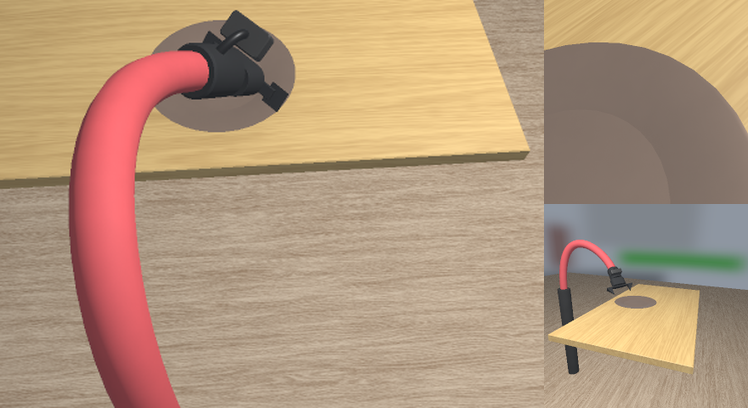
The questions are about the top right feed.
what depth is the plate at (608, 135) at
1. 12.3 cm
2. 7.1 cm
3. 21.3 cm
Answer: 3. 21.3 cm
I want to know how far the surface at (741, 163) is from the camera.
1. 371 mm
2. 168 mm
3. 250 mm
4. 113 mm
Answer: 2. 168 mm
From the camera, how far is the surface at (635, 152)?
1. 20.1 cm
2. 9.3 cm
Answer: 1. 20.1 cm
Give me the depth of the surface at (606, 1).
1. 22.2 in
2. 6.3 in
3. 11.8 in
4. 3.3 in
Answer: 3. 11.8 in
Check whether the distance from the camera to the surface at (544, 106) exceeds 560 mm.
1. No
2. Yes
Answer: 1. No
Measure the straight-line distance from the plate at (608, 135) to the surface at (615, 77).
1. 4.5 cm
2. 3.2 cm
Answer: 1. 4.5 cm
